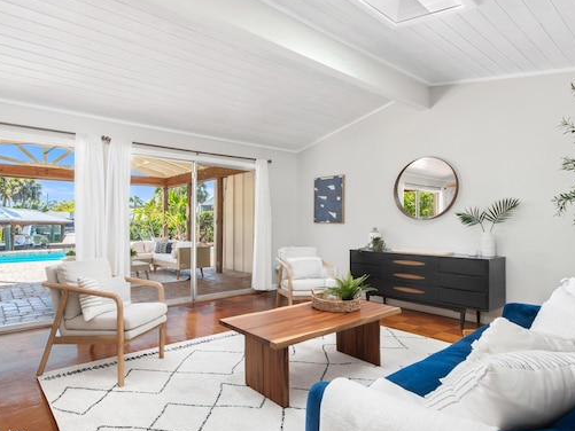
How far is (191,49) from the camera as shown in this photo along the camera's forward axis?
3.36 m

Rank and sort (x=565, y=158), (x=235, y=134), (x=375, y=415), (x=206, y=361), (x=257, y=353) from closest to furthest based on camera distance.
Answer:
1. (x=375, y=415)
2. (x=257, y=353)
3. (x=206, y=361)
4. (x=565, y=158)
5. (x=235, y=134)

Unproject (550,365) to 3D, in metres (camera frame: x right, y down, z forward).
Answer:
(0.72, 0.41, 1.08)

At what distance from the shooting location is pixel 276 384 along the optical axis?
245 centimetres

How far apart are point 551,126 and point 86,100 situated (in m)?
4.85

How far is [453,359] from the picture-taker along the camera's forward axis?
2152mm

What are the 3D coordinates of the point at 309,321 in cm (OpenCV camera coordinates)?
(15, 77, 280)

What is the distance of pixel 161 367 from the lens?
298cm

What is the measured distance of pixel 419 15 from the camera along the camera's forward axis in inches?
113

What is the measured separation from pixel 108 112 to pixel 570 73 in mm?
4921

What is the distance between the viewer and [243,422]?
222 centimetres

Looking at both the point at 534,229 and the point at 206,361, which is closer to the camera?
the point at 206,361

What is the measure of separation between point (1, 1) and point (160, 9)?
103 cm

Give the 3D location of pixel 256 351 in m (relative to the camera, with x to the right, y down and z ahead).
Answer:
(-0.22, 0.94, 2.63)

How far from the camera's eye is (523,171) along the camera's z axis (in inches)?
164

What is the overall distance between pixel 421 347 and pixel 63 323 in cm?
306

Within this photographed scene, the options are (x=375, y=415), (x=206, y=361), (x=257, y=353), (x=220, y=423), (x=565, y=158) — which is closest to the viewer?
(x=375, y=415)

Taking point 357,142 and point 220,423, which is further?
point 357,142

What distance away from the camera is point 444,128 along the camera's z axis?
4745 millimetres

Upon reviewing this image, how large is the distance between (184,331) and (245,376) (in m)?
1.40

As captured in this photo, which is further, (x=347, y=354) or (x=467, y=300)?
(x=467, y=300)

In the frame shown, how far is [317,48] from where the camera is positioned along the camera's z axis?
3232 millimetres

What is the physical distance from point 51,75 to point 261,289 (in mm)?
4006
